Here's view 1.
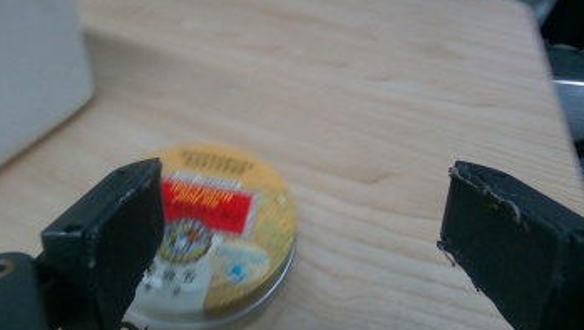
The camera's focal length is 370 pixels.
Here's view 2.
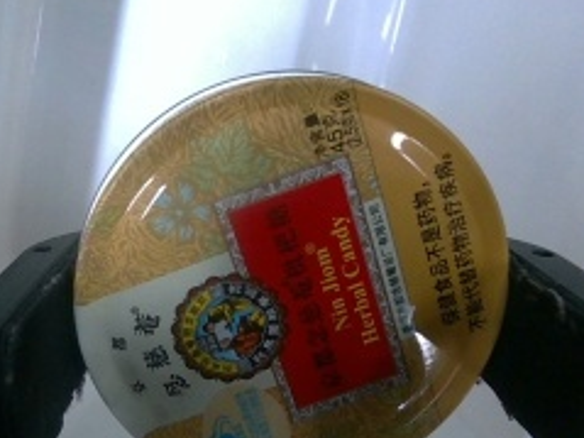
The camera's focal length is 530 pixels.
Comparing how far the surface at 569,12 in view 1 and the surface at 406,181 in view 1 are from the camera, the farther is the surface at 569,12 in view 1.
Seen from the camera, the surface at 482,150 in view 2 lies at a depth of twenty-eight centimetres.
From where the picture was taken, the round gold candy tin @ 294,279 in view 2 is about eight centimetres away.
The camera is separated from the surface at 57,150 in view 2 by twenty-one centimetres.
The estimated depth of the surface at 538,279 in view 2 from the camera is nine centimetres.
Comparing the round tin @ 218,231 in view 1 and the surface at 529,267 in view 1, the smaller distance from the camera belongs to the surface at 529,267 in view 1.
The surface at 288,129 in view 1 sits twenty centimetres from the camera.
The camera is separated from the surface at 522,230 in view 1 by seven centimetres.
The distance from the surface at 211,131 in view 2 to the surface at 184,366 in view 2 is four centimetres.
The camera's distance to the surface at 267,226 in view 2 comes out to eight centimetres.
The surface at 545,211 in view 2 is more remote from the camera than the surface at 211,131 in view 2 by twenty-two centimetres.
